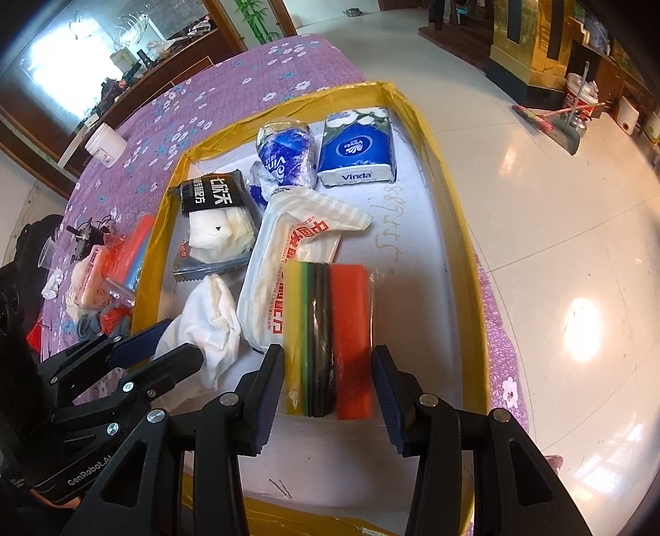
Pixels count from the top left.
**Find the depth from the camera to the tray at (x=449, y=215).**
12.0 cm

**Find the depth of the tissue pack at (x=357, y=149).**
16.0 cm

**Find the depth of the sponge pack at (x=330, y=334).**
11.7 cm

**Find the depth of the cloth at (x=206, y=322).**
13.9 cm

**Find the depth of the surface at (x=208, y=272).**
16.1 cm

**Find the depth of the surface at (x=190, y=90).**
42.8 cm

